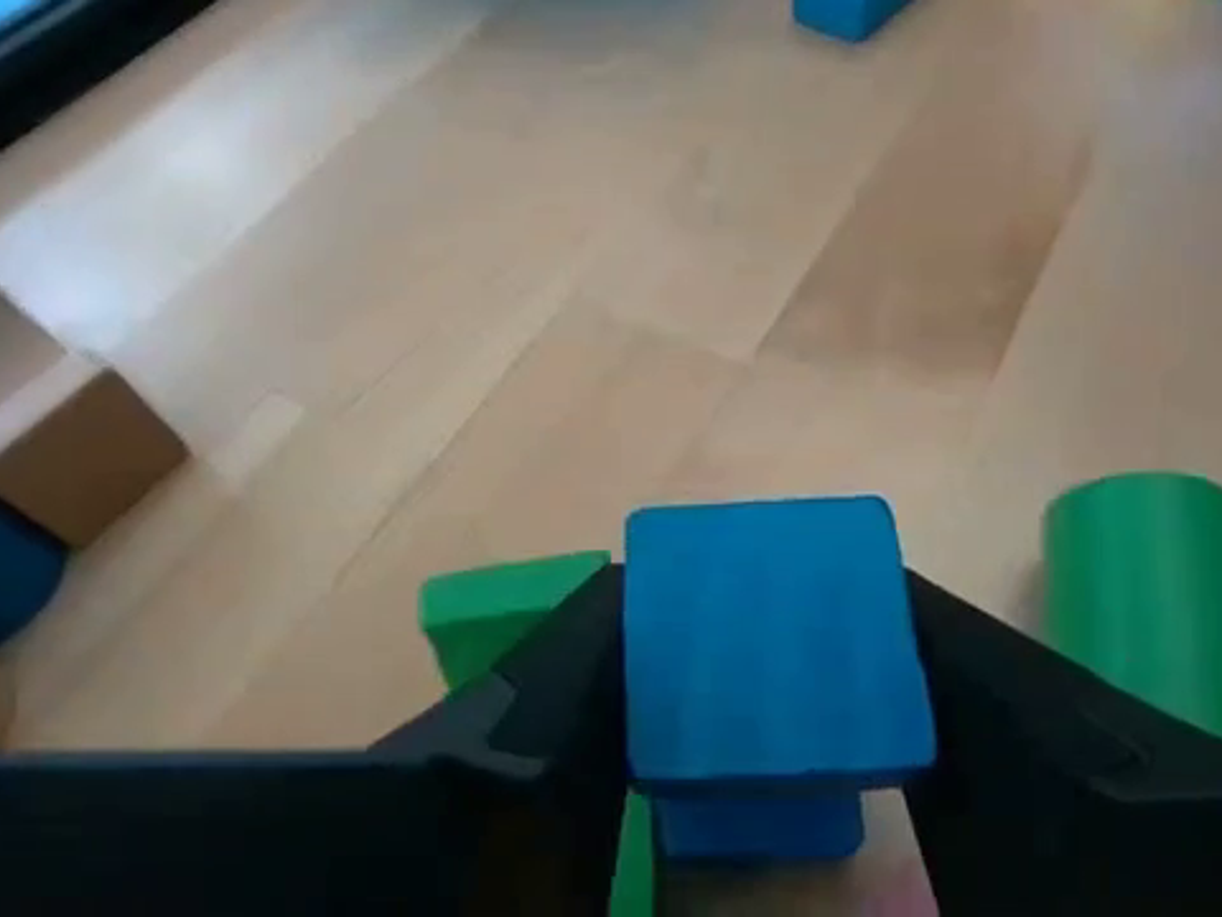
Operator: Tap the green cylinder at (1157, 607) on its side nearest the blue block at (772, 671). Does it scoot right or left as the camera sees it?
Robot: Right
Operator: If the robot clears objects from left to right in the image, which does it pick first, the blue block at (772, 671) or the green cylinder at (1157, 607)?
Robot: The blue block
